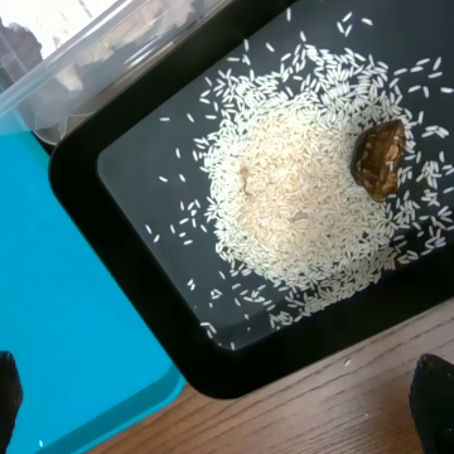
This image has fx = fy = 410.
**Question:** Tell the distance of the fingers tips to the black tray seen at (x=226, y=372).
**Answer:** Something like 19 cm.

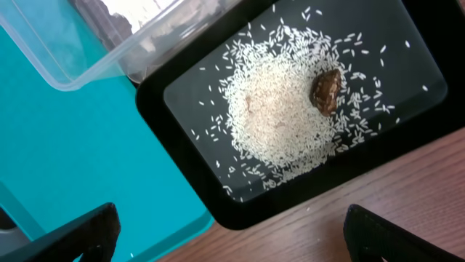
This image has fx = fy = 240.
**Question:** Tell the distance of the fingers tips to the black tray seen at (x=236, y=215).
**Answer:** Something like 19 cm.

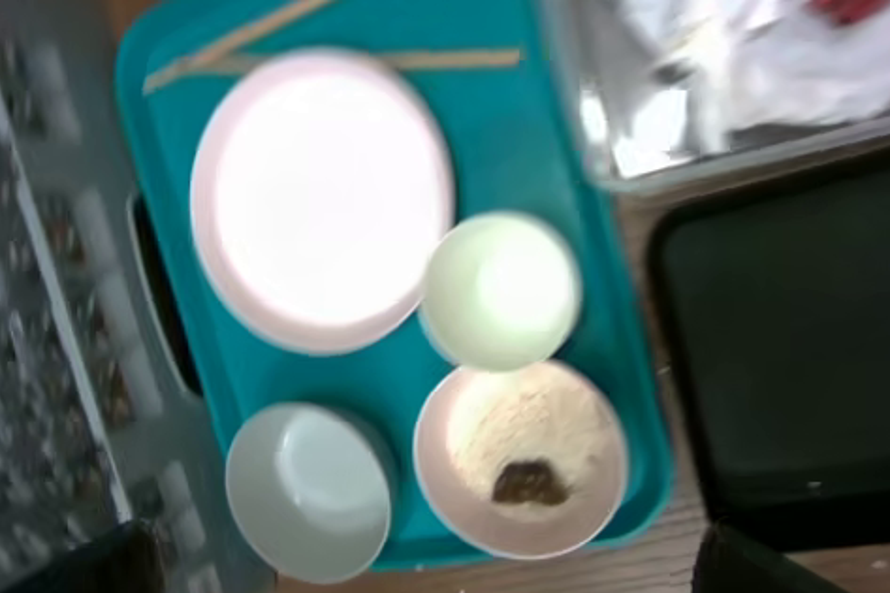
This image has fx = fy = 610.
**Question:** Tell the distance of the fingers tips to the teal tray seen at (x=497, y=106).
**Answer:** Something like 32 cm.

